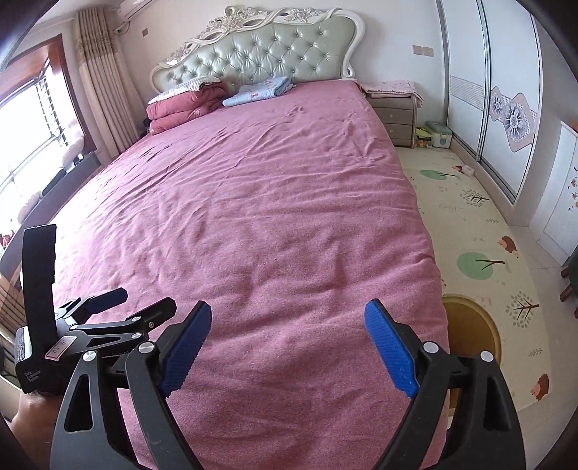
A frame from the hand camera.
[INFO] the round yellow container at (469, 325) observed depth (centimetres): 40.5
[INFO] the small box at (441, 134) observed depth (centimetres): 139.3
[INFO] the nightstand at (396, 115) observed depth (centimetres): 134.2
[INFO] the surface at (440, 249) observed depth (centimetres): 81.7
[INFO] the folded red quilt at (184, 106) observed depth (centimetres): 134.9
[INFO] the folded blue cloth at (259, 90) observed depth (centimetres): 137.4
